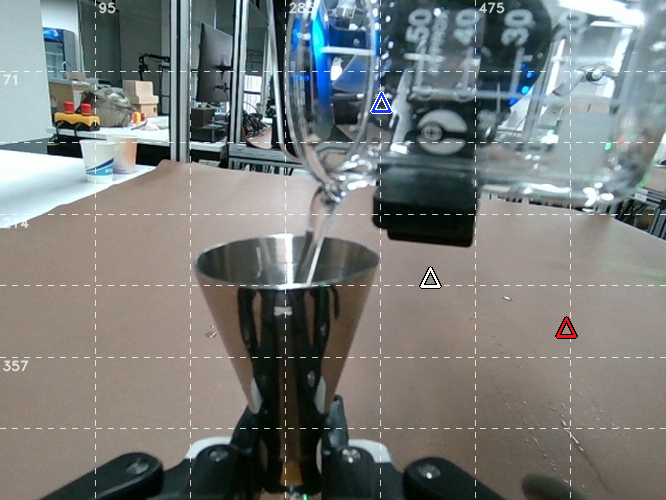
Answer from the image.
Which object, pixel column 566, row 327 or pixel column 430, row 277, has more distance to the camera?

Pixel column 430, row 277.

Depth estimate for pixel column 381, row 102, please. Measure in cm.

13.3 cm.

